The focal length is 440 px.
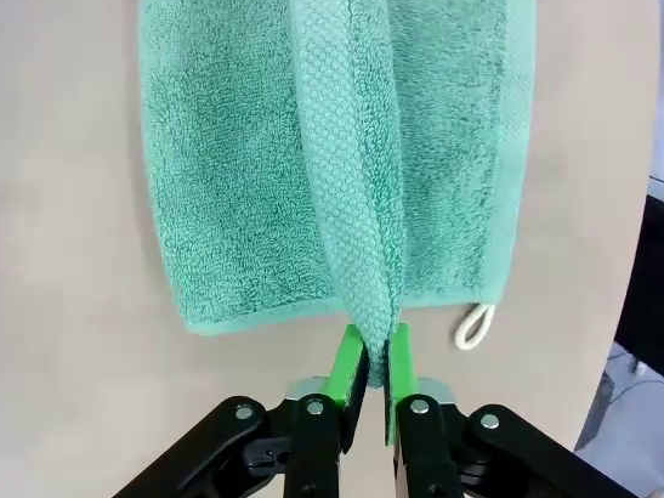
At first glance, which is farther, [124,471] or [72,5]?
[124,471]

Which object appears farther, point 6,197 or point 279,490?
point 279,490

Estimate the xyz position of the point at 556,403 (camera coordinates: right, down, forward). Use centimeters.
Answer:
(16.5, 11.5, 28.2)

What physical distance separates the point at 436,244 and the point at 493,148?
5.8cm

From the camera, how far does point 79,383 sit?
0.740 ft

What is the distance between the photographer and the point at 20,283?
0.662ft

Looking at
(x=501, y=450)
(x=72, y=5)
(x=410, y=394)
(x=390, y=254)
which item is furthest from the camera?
(x=72, y=5)

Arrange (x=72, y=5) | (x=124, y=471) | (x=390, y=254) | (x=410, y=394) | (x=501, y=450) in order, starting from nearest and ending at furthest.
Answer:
1. (x=501, y=450)
2. (x=410, y=394)
3. (x=390, y=254)
4. (x=72, y=5)
5. (x=124, y=471)

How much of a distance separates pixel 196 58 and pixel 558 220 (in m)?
0.210

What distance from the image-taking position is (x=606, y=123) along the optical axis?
0.707 ft

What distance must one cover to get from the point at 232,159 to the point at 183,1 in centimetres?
7.6

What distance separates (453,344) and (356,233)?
145mm

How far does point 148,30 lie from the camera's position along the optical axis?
168 mm

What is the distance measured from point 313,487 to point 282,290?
0.457 feet

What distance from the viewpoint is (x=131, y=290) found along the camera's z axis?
21.2 cm

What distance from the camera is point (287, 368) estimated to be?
9.35 inches

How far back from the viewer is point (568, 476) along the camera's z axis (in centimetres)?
7.6

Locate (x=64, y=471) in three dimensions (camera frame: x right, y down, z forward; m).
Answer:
(-0.195, 0.160, 0.247)

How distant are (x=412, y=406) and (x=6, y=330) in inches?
9.45

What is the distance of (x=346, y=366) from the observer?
0.125 m

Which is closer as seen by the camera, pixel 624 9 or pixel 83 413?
pixel 624 9

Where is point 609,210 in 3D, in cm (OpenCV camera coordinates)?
(17.2, -2.4, 23.4)

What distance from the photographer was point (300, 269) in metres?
0.212
